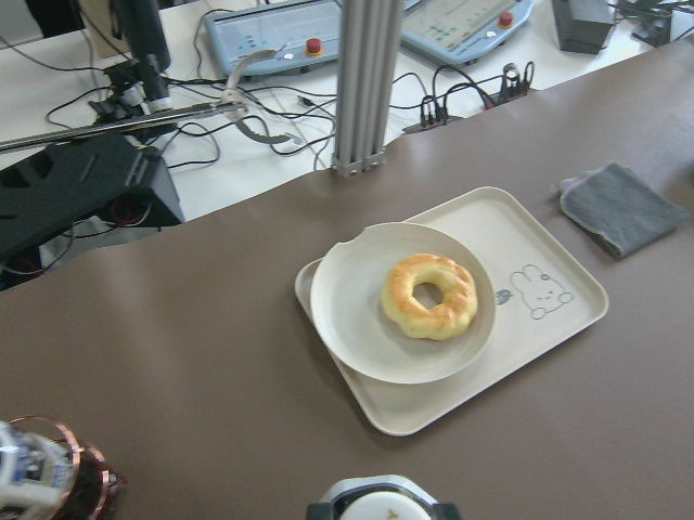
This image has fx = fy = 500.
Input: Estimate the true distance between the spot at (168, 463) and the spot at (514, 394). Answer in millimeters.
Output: 338 millimeters
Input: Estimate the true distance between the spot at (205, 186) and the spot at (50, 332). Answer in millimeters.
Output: 344 millimeters
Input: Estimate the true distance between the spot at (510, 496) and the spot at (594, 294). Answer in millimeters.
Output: 254 millimeters
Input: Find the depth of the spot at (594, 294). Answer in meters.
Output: 0.576 meters
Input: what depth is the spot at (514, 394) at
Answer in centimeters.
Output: 50.7 centimeters
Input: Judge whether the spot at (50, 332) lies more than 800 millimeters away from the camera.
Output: No
